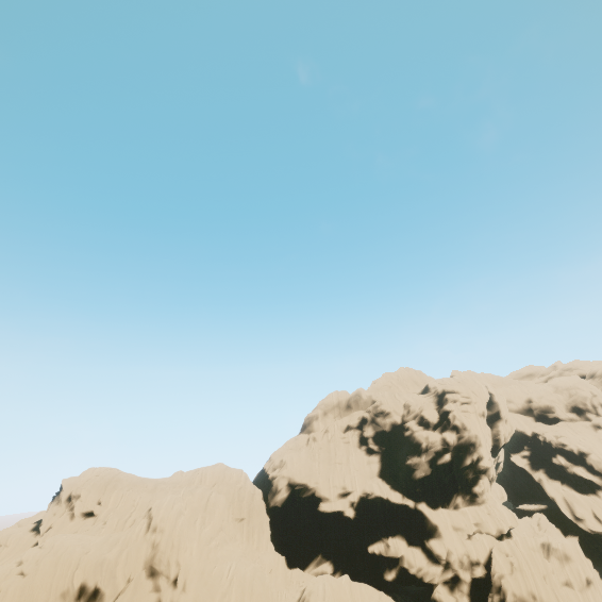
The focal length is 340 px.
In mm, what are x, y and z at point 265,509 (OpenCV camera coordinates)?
(-5678, 32850, 52208)

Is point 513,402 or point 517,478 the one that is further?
point 513,402

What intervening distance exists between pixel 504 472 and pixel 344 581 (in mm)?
42832

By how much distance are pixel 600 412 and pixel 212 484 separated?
6990 centimetres

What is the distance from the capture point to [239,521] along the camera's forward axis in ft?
159

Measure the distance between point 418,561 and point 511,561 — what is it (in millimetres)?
10430

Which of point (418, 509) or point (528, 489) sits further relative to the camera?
point (528, 489)

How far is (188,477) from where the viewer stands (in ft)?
176

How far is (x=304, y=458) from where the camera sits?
187 ft

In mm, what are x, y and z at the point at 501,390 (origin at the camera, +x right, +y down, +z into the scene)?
(44340, 20447, 77320)

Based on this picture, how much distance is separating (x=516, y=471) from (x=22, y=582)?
73.7 meters

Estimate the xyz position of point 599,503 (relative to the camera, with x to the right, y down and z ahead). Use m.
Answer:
(43.55, 30.00, 51.27)

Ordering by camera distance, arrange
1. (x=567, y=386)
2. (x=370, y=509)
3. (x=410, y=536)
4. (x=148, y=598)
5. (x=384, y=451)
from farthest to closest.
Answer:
(x=567, y=386) → (x=384, y=451) → (x=370, y=509) → (x=410, y=536) → (x=148, y=598)

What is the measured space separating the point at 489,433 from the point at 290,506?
110 ft

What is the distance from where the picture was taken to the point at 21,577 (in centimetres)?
3083

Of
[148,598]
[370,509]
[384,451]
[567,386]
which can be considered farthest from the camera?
[567,386]

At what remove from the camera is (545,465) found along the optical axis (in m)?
60.8

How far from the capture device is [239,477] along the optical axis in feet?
179

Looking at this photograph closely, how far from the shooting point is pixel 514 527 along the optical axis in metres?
44.4

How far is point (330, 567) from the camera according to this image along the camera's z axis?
4707 centimetres

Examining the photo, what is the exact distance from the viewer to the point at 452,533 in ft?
146

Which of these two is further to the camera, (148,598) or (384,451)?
(384,451)

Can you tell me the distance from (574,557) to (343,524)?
95.7 feet
